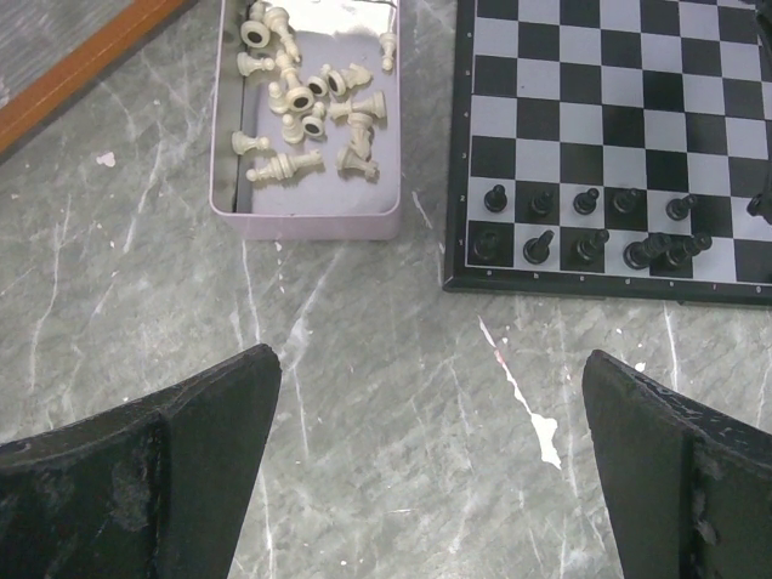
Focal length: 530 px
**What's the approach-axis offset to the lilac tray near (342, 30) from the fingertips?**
32.0 cm

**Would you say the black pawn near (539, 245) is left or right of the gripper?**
Right

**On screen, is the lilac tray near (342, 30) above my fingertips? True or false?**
True

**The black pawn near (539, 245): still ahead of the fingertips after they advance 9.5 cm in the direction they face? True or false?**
True

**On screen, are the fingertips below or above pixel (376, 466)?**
Above

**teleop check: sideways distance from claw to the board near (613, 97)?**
12.4 cm right

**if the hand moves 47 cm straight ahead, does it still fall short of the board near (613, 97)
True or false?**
False

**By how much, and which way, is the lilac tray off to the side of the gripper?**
7.8 cm left

